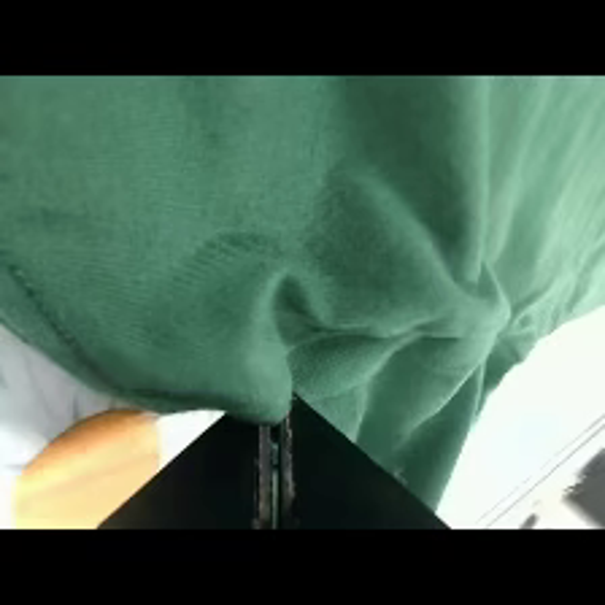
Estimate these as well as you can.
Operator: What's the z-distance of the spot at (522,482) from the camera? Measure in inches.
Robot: 18.0 in.
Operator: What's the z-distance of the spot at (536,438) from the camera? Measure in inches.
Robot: 16.7 in.
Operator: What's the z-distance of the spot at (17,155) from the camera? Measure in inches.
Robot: 4.0 in.
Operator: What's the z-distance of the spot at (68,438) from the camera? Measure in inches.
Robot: 5.5 in.
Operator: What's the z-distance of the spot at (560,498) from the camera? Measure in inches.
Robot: 22.9 in.
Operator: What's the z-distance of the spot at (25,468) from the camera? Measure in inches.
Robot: 5.4 in.
